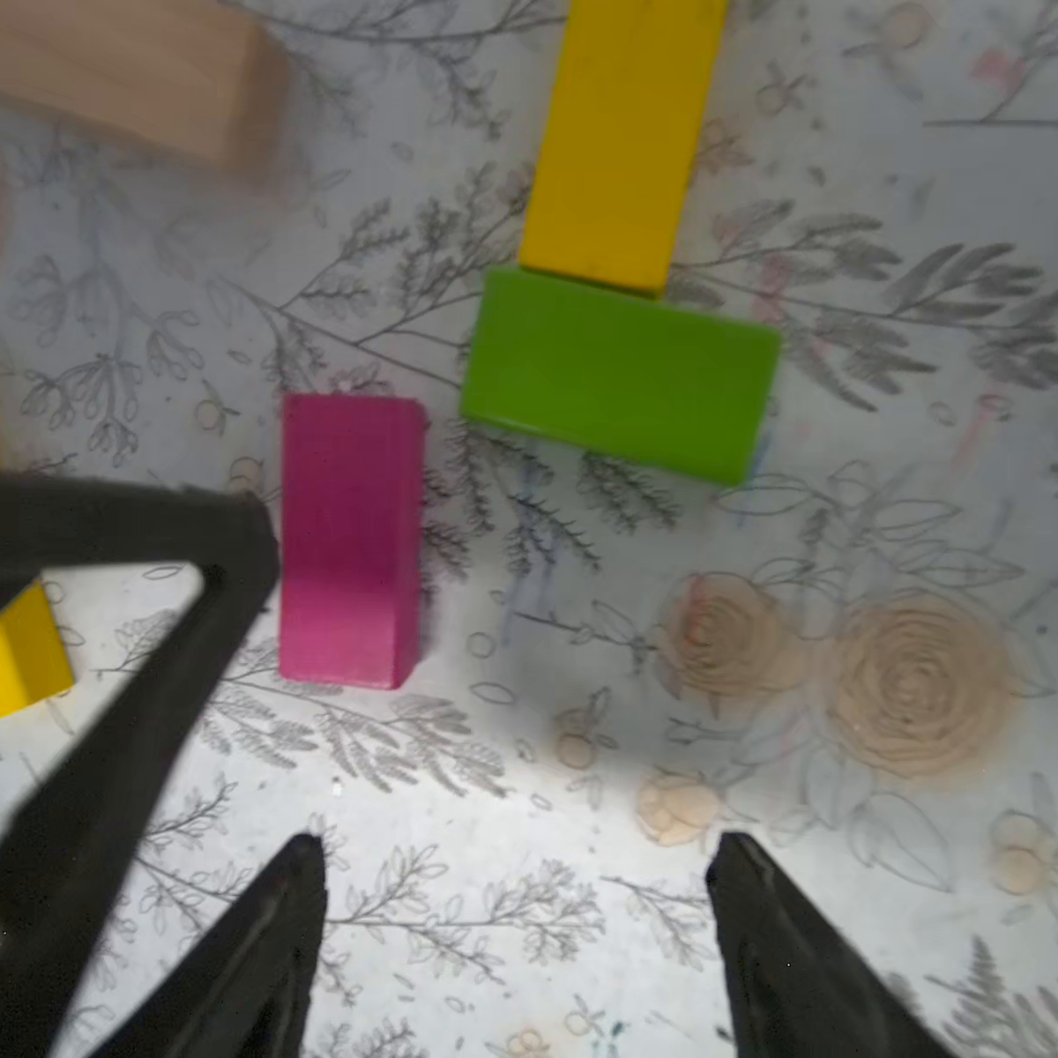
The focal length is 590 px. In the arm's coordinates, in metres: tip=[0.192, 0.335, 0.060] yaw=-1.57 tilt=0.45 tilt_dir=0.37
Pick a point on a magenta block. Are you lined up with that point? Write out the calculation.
Magenta block: at (349, 539)
Where the gripper would land: (555, 749)
Gap right in the image ≈ -0.043 m
Gap up in the image ≈ 0.047 m
Image right, in the arm's axes = (cos(yaw), sin(yaw)) = (cos(-1.57), sin(-1.57)) = (0.001, -1.000)
Image up, in the arm's axes = (-sin(yaw), cos(yaw)) = (1.000, 0.001)
Move = gap right × image right + gap up × image up = -0.043 × (0.001, -1.000) + 0.047 × (1.000, 0.001) = (0.047, 0.043) m
Target = tip + move = (0.192, 0.335) + (0.047, 0.043) = (0.239, 0.378) m
Length of the move = √(0.047² + 0.043²) = 0.064 m
Lined up (within 0.02 m)? 0.064 ≥ 0.02, so no
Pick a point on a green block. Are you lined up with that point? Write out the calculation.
Green block: at (615, 377)
Where the gripper would land: (555, 749)
Gap right in the image ≈ 0.013 m
Gap up in the image ≈ 0.078 m
Image right, in the arm's axes = (cos(yaw), sin(yaw)) = (cos(-1.57), sin(-1.57)) = (0.001, -1.000)
Image up, in the arm's axes = (-sin(yaw), cos(yaw)) = (1.000, 0.001)
Move = gap right × image right + gap up × image up = 0.013 × (0.001, -1.000) + 0.078 × (1.000, 0.001) = (0.078, -0.013) m
Target = tip + move = (0.192, 0.335) + (0.078, -0.013) = (0.270, 0.322) m
Length of the move = √(0.078² + (-0.013)²) = 0.079 m
Lined up (within 0.02 m)? 0.079 ≥ 0.02, so no
